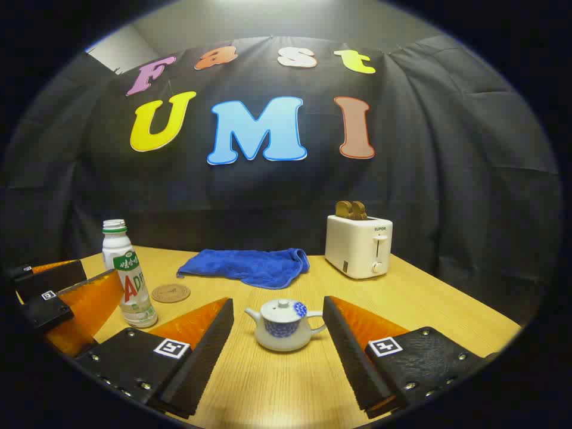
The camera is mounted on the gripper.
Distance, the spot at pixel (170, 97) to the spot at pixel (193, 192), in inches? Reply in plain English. Roughly 21.4 inches in a straight line.
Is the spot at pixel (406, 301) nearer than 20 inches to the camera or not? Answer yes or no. yes
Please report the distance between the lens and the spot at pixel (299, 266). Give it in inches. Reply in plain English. Close to 20.2 inches.
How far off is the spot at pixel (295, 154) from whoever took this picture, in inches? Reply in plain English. 25.9 inches, roughly.
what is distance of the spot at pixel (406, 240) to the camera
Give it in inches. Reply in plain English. The camera is 25.4 inches from the spot at pixel (406, 240).
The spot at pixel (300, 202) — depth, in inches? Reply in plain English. It's 26.9 inches away.
